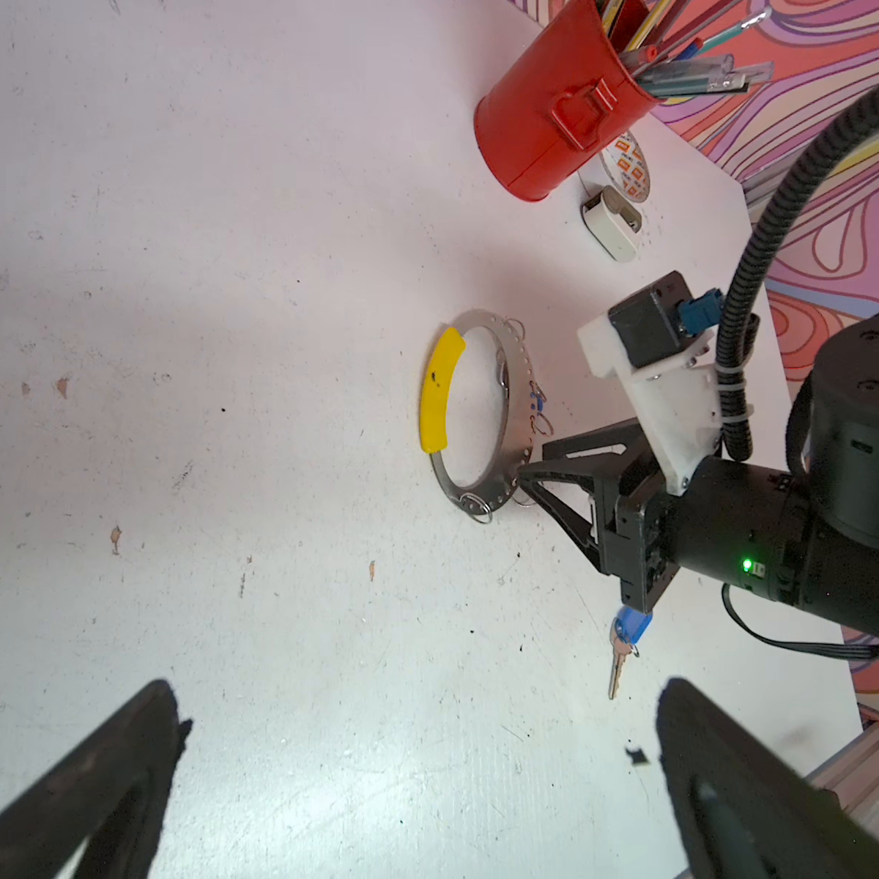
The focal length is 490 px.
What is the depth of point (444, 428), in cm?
31.4
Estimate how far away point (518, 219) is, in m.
0.411
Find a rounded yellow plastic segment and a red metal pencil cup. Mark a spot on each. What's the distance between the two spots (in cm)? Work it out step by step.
Rounded yellow plastic segment: pixel (450, 346), depth ≈ 33.0 cm
Red metal pencil cup: pixel (568, 99), depth ≈ 34.1 cm
Offset in the image plane ≈ 18.1 cm
Depth offset = 34.1 - 33.0 = 1.1 cm
Distance = sqrt(offset in the image plane^2 + depth offset^2) = sqrt(18.1^2 + 1.1^2) = 18.1 cm
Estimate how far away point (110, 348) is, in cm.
22.0
